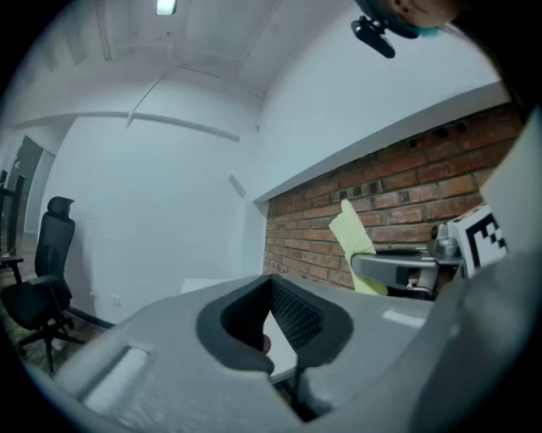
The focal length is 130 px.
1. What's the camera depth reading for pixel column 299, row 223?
758 mm
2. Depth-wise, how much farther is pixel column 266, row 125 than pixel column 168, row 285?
422 mm
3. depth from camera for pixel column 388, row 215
344 mm
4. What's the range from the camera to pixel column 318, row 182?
675 mm
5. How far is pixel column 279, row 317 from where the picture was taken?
88 mm
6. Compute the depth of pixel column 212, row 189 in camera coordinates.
1110 mm
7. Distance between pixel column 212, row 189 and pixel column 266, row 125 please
882 mm
